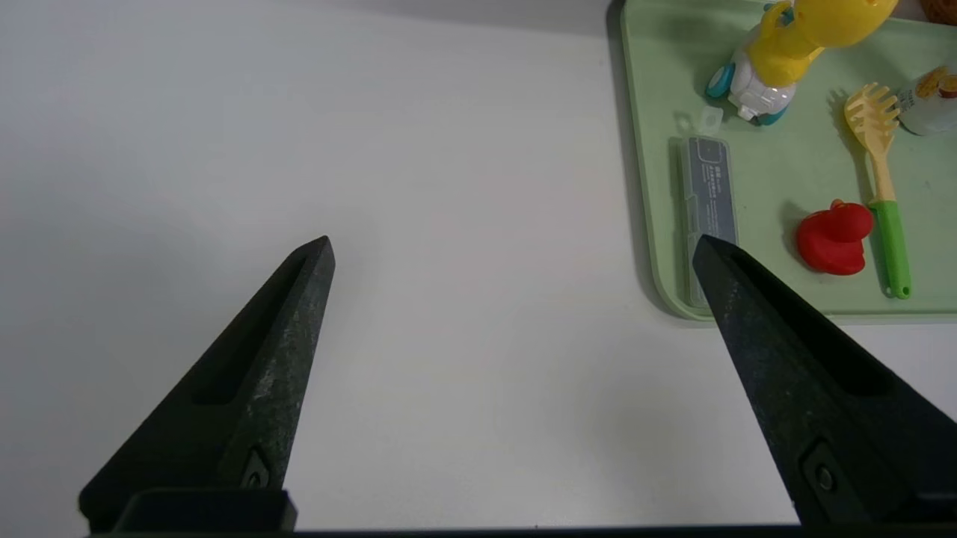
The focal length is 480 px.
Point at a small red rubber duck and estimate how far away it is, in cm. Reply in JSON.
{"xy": [832, 230], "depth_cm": 33.7}
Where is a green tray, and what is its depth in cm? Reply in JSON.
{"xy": [798, 163], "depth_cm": 37.8}
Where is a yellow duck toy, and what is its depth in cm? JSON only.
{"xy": [805, 27], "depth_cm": 31.0}
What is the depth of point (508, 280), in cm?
31.2
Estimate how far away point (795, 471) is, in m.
0.086
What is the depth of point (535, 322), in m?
0.308
